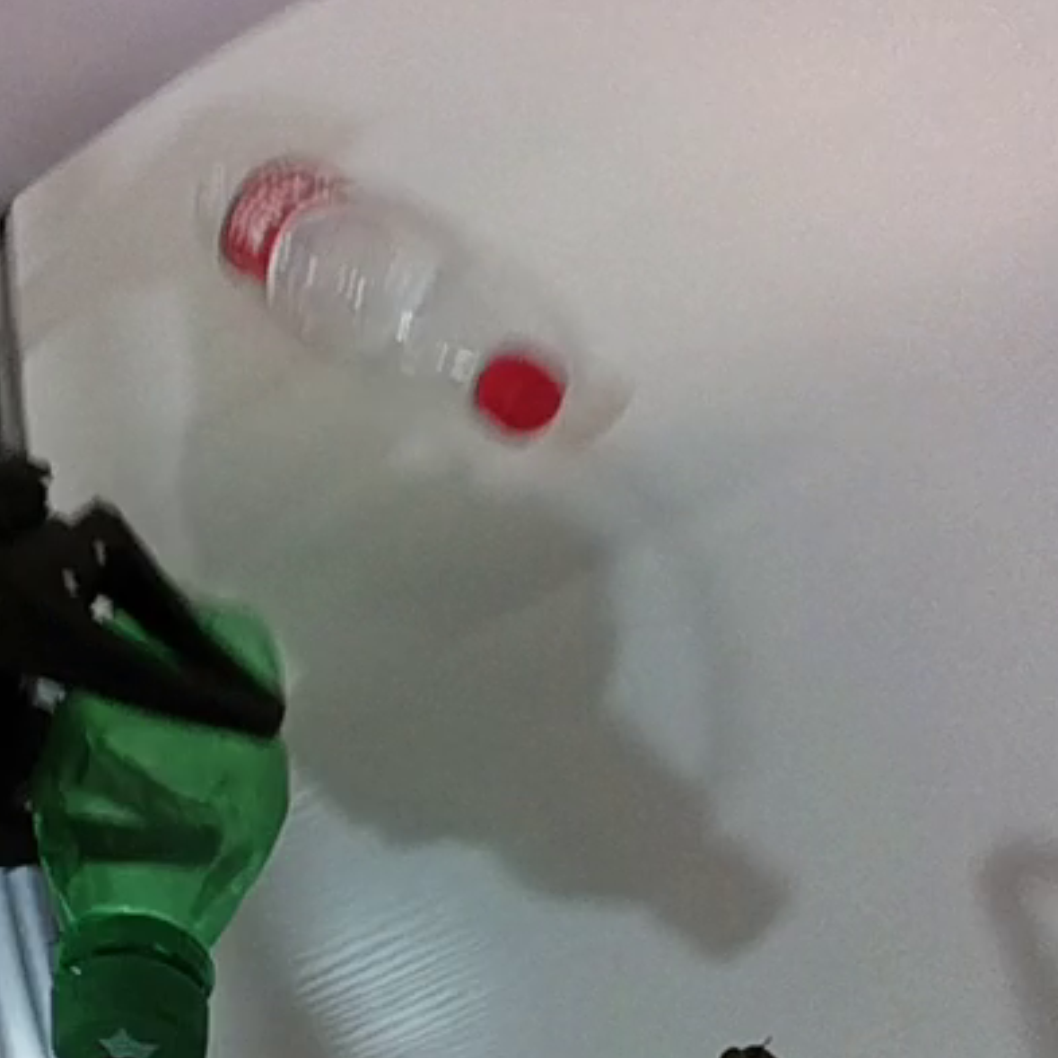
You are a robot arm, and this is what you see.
If tape were laid horizontally from the left edge of the picture, which would it reach only using more tape, the red label at (275, 216) or the round red plastic cap at (520, 391)?
[A] the red label [B] the round red plastic cap
[B] the round red plastic cap
For someone behind the camera facing the same way, is the red label at (275, 216) on their left-hand side?
[A] yes [B] no
[A] yes
